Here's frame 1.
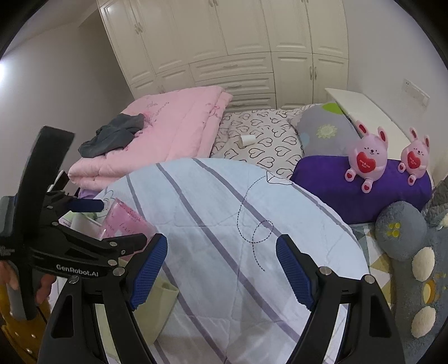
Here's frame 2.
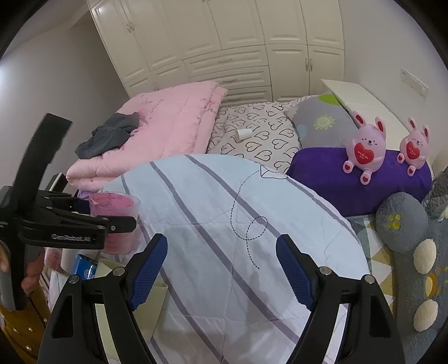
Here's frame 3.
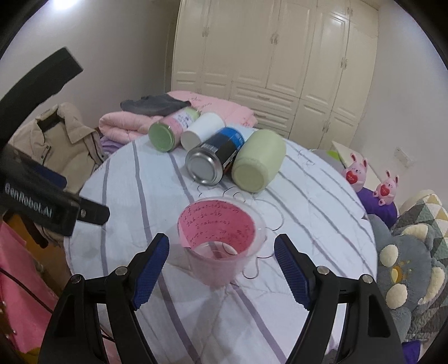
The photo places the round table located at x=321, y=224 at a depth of 233 mm.
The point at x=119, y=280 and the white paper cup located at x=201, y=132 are 299 mm apart.
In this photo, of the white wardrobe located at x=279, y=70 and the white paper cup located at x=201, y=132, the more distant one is the white wardrobe.
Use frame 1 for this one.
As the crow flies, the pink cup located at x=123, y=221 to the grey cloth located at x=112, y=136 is 834 mm.
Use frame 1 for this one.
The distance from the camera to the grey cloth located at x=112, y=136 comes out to 774 mm.
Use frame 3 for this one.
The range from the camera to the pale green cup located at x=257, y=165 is 238 mm.
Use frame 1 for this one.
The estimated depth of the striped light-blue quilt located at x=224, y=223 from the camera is 210 mm.
